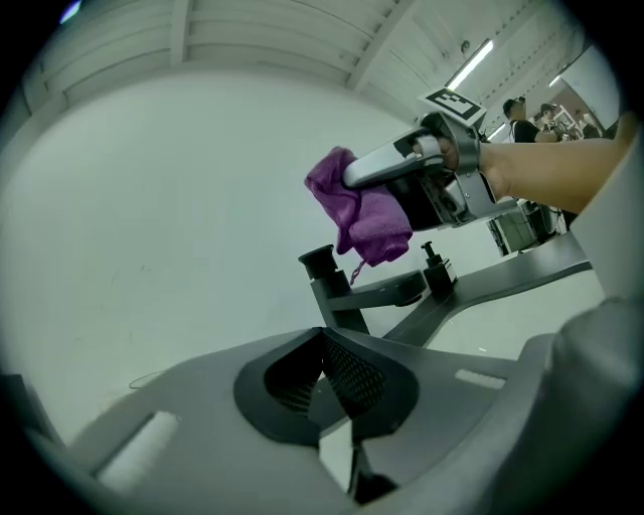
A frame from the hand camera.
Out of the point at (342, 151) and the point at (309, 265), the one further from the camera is the point at (309, 265).
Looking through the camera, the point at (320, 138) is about 44.8 centimeters away.
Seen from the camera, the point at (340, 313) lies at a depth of 18.1 centimeters.
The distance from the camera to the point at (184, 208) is 21.2 centimeters.
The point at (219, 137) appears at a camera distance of 29.7 centimeters.
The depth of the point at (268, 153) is 33.5 centimeters.
